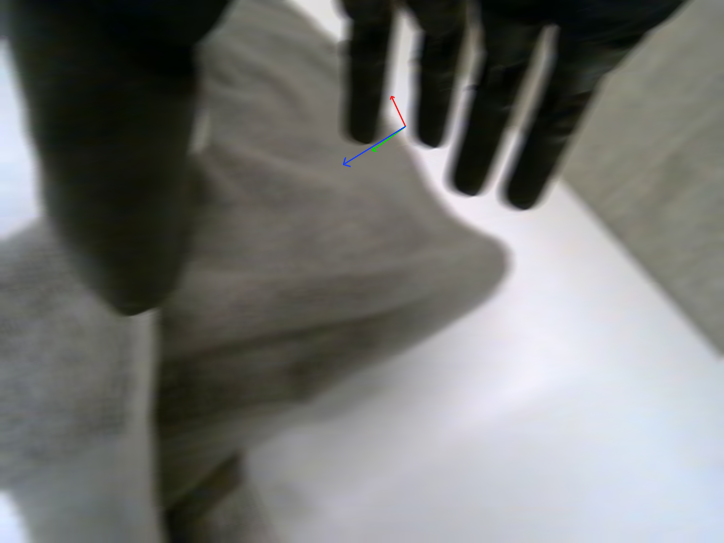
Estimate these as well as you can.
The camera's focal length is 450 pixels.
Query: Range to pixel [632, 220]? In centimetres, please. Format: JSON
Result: {"result_cm": 58.3}
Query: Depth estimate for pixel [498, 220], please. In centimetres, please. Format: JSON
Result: {"result_cm": 49.6}
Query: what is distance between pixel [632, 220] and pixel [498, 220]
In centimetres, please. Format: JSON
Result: {"result_cm": 22.4}
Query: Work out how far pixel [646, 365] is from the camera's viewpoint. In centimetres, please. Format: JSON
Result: {"result_cm": 44.6}
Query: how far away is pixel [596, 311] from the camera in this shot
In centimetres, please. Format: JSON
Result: {"result_cm": 46.6}
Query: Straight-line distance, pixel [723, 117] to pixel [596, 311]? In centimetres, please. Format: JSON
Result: {"result_cm": 27.2}
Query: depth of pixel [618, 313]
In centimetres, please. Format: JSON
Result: {"result_cm": 48.0}
